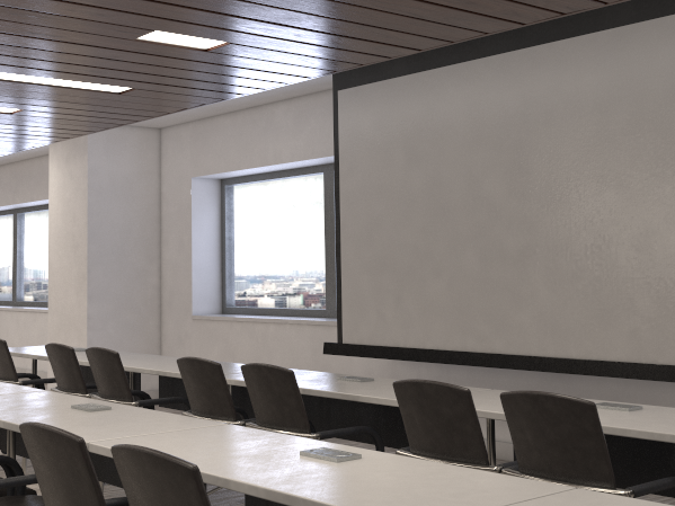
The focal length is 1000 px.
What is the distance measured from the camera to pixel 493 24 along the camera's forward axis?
4580 mm

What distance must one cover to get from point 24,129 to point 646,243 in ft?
15.1

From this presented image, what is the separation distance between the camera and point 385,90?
723 centimetres

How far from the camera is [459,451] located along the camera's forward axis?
3.70 metres

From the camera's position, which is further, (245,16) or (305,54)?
(305,54)

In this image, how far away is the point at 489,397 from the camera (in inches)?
174

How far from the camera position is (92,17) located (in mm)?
4284

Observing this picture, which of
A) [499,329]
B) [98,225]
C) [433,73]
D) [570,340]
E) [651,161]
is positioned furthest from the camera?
[98,225]

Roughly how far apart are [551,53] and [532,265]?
131cm

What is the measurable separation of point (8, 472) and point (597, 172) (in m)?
3.67

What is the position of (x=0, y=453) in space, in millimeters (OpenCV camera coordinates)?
(-2570, 1526, 7648)

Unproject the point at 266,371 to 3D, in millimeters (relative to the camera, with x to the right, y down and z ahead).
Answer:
(-314, 519, 4439)

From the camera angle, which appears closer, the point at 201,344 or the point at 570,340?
the point at 570,340

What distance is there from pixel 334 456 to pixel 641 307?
3227mm

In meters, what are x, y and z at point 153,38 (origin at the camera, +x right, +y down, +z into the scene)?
(-0.89, -1.03, 4.75)

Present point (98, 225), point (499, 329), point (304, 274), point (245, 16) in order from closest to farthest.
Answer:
point (245, 16) < point (499, 329) < point (304, 274) < point (98, 225)

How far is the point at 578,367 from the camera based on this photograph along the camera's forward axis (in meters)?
6.00

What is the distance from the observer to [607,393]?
6.61 metres

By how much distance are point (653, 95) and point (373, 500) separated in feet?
12.7

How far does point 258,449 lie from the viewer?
3194 mm

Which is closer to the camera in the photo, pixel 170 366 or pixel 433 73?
pixel 170 366

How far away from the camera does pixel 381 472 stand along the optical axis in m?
2.80

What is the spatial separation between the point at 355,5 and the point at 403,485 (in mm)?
2285
